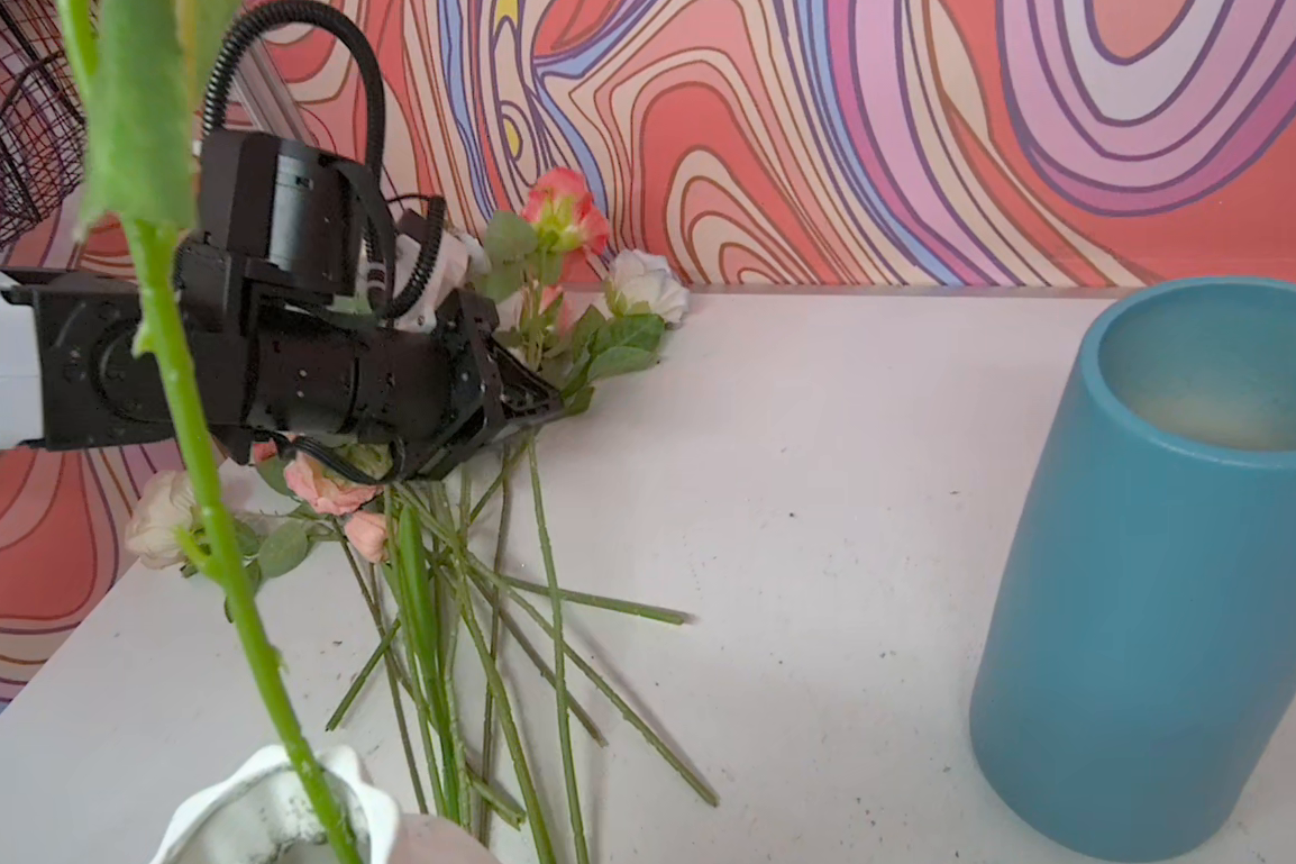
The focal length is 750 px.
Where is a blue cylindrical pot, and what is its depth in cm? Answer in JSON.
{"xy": [1246, 401], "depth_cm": 22.0}
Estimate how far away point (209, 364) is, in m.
0.313
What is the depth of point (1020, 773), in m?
0.318
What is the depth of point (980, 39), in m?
0.500
